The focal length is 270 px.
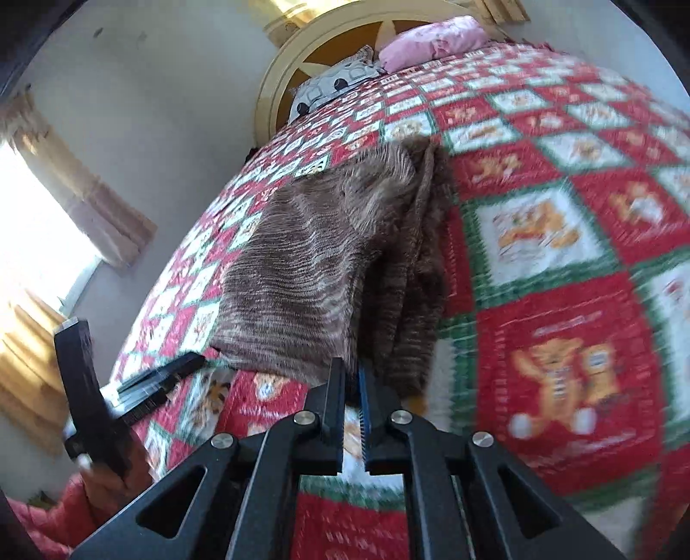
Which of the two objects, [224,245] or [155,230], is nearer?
[224,245]

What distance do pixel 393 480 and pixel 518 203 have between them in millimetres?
178

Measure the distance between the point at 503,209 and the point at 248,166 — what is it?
44.89 inches

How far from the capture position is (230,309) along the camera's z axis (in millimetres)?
204

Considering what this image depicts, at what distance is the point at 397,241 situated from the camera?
0.155 meters

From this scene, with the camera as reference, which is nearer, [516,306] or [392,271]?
[516,306]

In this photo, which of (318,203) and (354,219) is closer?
(354,219)

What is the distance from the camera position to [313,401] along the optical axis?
9.1 centimetres

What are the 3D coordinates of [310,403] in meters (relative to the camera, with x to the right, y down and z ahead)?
(-0.013, 0.039, 0.090)

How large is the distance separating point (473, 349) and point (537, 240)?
76 mm

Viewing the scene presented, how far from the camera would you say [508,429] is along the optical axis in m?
0.078

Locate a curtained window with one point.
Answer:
(51, 224)

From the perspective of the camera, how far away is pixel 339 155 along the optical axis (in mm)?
397

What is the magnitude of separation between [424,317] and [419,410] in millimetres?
47

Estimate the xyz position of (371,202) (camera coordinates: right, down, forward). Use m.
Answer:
(0.018, -0.069, 0.187)

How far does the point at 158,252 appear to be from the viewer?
1381 millimetres

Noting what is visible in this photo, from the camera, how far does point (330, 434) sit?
74mm

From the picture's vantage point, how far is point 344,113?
0.674 meters
